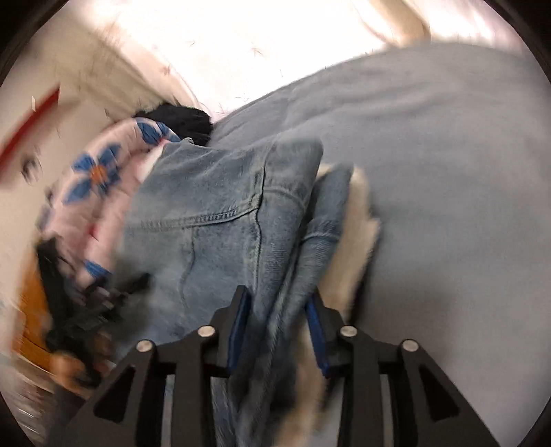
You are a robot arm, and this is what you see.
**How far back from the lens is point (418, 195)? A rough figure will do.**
around 20 centimetres

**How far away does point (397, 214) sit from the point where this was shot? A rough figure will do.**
around 21 centimetres

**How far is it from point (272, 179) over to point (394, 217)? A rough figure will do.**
around 16 centimetres

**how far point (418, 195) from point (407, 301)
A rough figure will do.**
around 12 centimetres

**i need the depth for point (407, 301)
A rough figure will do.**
around 16 centimetres

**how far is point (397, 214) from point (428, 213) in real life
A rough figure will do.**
around 4 centimetres

